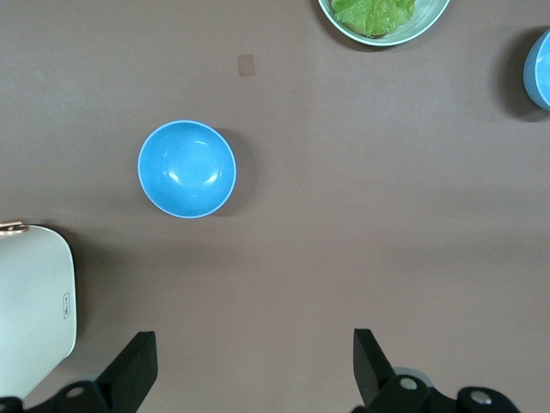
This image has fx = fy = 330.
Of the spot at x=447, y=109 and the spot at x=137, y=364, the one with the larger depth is the spot at x=447, y=109.
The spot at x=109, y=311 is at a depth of 56 centimeters.
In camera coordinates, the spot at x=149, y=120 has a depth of 50 centimeters.
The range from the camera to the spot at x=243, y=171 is 52 centimeters.
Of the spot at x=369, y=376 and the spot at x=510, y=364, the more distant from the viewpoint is the spot at x=510, y=364.
